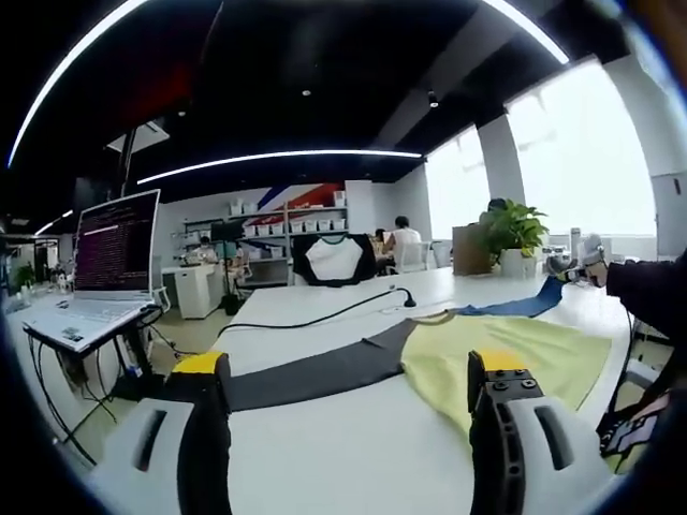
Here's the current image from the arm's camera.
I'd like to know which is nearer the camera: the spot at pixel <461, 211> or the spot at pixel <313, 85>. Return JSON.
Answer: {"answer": "spot at pixel <313, 85>"}
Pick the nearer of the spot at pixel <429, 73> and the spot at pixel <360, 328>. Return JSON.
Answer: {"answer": "spot at pixel <360, 328>"}
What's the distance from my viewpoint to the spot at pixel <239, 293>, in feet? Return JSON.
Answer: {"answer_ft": 12.8}
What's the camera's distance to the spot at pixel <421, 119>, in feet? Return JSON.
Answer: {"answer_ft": 9.5}
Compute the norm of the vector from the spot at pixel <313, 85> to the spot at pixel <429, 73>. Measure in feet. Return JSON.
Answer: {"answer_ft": 4.5}
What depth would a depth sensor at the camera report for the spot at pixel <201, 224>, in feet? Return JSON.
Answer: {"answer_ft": 15.6}
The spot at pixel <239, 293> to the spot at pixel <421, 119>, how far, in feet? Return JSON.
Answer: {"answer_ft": 14.4}
